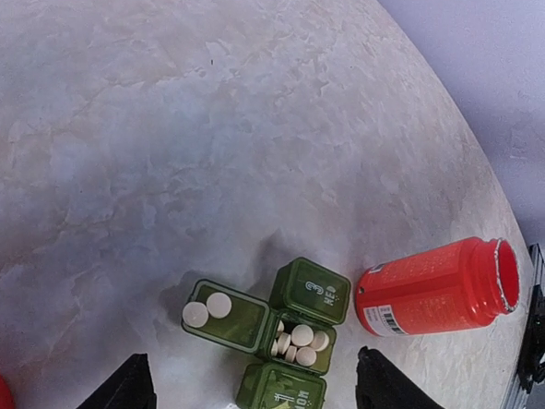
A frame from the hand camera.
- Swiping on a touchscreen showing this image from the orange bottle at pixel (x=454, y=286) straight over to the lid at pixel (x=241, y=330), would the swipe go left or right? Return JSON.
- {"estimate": "left"}
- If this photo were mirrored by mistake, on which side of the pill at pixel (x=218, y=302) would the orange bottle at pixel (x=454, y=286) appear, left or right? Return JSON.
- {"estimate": "left"}
